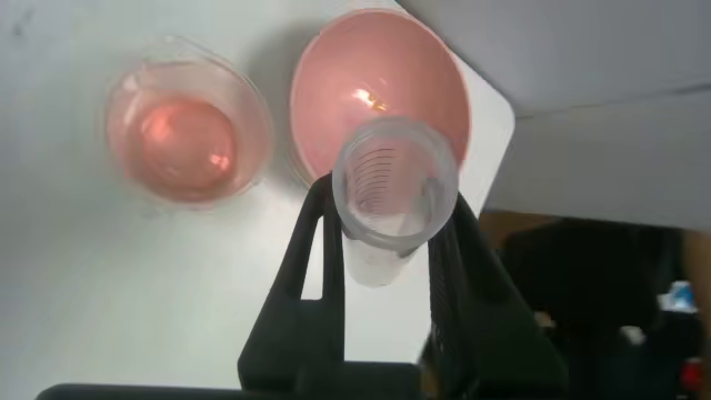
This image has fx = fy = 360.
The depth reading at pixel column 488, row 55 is 35.2 cm.
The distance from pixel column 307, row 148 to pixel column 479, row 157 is 20.3 cm.
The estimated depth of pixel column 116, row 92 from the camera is 24.6 cm.
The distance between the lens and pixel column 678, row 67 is 27.6 cm.
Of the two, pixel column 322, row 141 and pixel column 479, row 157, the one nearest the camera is pixel column 322, row 141.
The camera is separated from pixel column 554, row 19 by 28.4 cm.
